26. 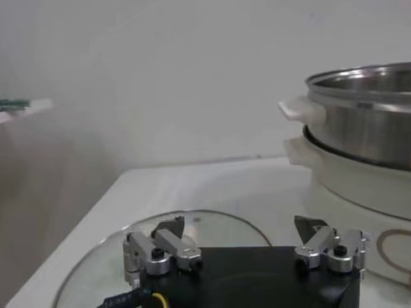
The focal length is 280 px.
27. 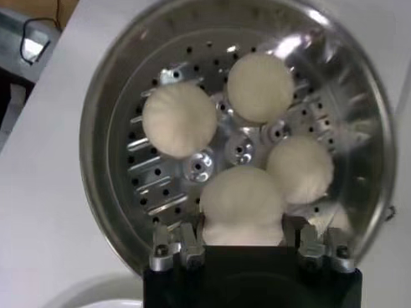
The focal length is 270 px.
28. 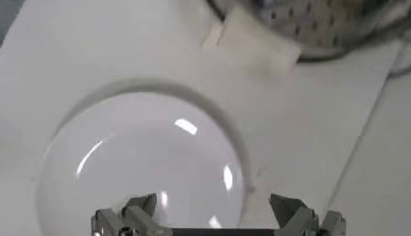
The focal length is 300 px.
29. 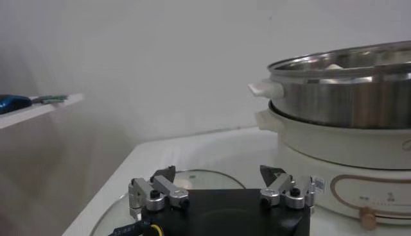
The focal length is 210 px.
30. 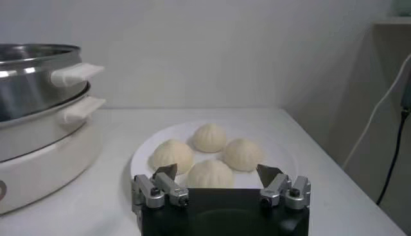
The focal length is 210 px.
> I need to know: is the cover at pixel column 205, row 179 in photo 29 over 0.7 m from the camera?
no
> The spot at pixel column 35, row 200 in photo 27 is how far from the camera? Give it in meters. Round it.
0.42 m
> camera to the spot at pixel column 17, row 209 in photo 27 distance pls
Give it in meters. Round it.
0.41 m
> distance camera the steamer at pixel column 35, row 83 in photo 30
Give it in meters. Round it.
0.28 m
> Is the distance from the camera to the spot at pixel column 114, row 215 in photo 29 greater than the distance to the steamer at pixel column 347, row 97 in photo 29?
yes
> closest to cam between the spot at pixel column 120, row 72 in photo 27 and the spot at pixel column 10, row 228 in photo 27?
the spot at pixel column 120, row 72 in photo 27
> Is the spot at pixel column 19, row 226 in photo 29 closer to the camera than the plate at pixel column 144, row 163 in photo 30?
no
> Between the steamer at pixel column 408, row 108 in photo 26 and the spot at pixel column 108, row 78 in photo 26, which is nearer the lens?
the steamer at pixel column 408, row 108 in photo 26
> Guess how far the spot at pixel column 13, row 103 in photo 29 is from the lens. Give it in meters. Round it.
0.47 m
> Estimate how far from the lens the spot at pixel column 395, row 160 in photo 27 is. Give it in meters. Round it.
0.25 m
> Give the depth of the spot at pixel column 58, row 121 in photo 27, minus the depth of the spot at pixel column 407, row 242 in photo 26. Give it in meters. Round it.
0.17 m
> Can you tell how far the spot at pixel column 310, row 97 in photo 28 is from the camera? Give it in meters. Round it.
0.53 m
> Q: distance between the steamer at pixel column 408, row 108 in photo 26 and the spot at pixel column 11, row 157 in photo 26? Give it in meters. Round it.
0.89 m
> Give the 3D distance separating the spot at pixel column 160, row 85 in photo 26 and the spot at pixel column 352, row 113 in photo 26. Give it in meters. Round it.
0.49 m
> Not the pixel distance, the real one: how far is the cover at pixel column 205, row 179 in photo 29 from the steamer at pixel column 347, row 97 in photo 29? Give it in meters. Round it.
0.31 m
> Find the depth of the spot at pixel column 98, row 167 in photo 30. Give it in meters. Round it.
0.41 m
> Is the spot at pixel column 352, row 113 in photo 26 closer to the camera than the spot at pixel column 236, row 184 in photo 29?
yes
